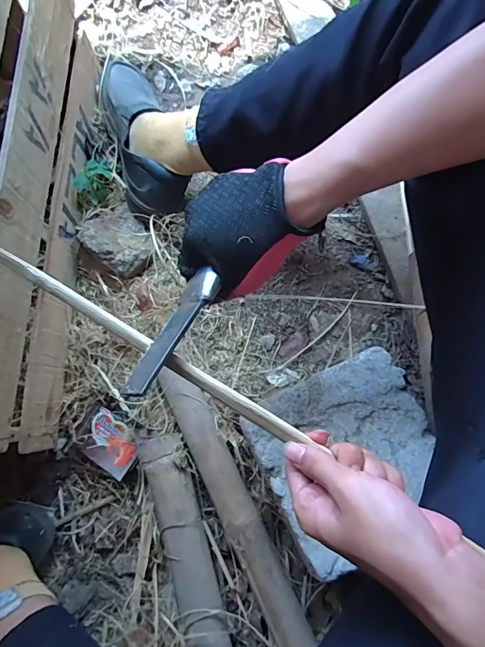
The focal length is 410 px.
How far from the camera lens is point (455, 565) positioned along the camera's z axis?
9.25 inches

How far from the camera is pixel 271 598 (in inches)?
19.39

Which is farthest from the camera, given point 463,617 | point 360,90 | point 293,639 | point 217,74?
point 217,74

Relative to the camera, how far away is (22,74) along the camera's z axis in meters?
0.441

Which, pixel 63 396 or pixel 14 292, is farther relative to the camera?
pixel 63 396

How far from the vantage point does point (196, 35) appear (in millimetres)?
735

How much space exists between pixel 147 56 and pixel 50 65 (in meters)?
0.272

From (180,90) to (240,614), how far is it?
0.790 metres

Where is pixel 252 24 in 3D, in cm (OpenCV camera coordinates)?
(1.9, -53.3, 73.1)

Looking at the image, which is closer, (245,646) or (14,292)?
(14,292)

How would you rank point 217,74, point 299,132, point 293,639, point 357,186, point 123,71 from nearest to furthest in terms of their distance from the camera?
point 357,186 → point 299,132 → point 293,639 → point 123,71 → point 217,74

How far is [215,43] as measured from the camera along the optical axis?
29.10 inches

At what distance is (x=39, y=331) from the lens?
0.510 m

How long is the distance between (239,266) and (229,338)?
0.852 ft

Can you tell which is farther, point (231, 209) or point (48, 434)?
point (48, 434)

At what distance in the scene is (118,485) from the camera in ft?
1.816

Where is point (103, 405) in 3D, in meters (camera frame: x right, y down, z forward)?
(-0.191, 0.112, 0.560)

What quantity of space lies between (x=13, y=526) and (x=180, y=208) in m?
0.462

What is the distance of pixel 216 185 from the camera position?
360 mm

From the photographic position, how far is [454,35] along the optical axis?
33.7cm

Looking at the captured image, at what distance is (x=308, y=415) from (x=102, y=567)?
1.170ft

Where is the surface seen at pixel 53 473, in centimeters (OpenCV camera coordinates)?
(-26.3, 20.8, 57.0)

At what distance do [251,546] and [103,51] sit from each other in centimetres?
79.5
